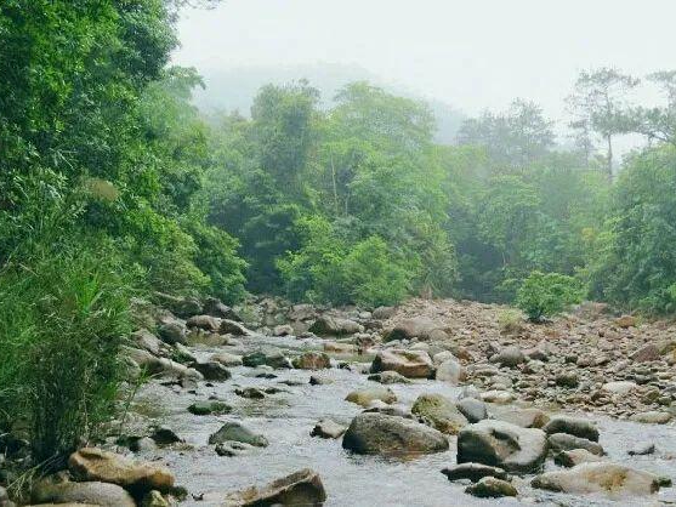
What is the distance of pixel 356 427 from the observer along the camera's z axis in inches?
249

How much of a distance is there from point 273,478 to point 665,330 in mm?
15207

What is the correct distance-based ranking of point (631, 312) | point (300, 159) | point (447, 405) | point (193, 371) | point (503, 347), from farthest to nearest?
1. point (300, 159)
2. point (631, 312)
3. point (503, 347)
4. point (193, 371)
5. point (447, 405)

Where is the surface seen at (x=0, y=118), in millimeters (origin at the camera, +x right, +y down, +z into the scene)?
(-3965, -1591, 8120)

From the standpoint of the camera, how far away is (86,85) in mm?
11145

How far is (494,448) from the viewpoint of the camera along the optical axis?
5670 millimetres

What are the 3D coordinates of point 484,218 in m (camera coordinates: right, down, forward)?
(9.01, -2.12, 41.97)

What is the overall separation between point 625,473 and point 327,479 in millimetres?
2261

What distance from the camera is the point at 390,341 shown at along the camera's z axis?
1683cm

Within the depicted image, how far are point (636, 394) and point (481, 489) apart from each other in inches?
179

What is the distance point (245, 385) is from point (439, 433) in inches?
161

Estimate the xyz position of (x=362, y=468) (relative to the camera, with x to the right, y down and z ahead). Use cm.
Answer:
(20, 178, 566)

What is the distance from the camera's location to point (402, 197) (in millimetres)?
31992

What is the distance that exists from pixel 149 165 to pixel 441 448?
8200 millimetres

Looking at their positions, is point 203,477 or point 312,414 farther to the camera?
point 312,414

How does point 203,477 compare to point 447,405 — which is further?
point 447,405

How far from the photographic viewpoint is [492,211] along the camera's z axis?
134 ft

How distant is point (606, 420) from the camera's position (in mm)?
7739

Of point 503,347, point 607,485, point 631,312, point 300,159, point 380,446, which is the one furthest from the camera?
point 300,159

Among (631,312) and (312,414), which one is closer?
(312,414)

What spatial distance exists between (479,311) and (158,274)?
15.0 m

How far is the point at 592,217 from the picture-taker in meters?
36.3

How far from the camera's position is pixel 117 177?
11185 mm
